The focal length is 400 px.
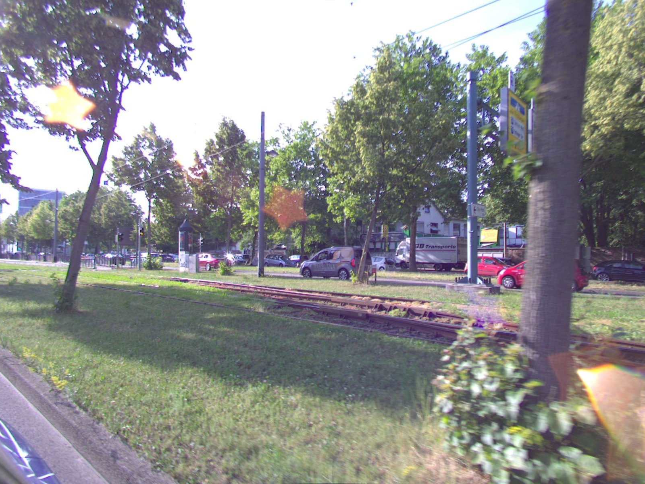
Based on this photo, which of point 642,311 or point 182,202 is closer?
point 642,311

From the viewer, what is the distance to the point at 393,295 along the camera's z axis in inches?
524

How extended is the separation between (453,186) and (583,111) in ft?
82.5

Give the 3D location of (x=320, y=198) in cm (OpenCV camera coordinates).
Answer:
(-18, -448, 4274)

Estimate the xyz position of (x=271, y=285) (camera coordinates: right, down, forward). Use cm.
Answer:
(-219, 181, 1739)

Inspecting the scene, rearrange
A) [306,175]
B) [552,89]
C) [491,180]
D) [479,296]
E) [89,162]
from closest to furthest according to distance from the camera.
[552,89]
[89,162]
[479,296]
[491,180]
[306,175]

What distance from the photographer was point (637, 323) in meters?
7.43

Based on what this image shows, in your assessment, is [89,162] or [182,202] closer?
[89,162]

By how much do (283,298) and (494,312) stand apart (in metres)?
6.60

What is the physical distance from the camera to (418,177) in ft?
53.7

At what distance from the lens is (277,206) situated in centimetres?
3722

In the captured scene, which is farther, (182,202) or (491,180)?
(182,202)

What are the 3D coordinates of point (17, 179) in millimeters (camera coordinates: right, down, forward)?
(-11571, -2308, 15533)

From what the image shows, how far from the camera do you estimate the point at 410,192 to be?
16.2m

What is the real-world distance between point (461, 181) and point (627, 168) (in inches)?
366

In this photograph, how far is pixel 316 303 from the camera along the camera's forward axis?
33.9 ft

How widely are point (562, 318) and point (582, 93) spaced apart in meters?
7.12

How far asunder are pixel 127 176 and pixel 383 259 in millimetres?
19948

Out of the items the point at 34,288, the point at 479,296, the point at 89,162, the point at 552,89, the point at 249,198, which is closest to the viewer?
the point at 552,89

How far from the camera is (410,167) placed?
16362 mm

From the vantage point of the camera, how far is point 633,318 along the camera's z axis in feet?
25.6

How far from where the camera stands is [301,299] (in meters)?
12.5

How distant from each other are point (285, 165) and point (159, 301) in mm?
29517
